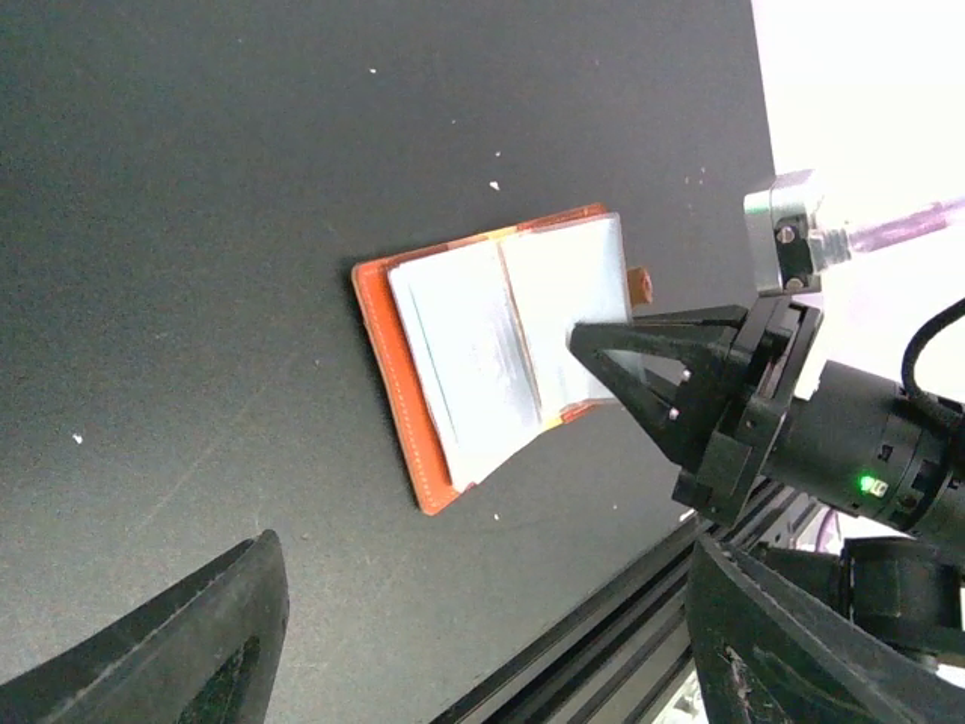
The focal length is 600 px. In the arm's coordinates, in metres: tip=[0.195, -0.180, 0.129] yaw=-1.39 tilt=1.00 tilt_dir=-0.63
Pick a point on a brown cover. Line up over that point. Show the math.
Brown cover: pixel (370, 275)
Spot straight below the gripper: (184, 521)
Error right in the image ≈ 0.057 m
Error up in the image ≈ 0.089 m
Image right, in the arm's axes = (cos(yaw), sin(yaw)) = (cos(-1.39), sin(-1.39)) = (0.180, -0.984)
Image up, in the arm's axes = (-sin(yaw), cos(yaw)) = (0.984, 0.180)
Move = error right × image right + error up × image up = 0.057 × (0.180, -0.984) + 0.089 × (0.984, 0.180) = (0.098, -0.040) m
Target = tip + move = (0.195, -0.180) + (0.098, -0.040) = (0.293, -0.220) m
Distance to move = √(0.098² + (-0.040)²) = 0.106 m
Lined up already (within 0.02 m)? 0.106 ≥ 0.02, so no
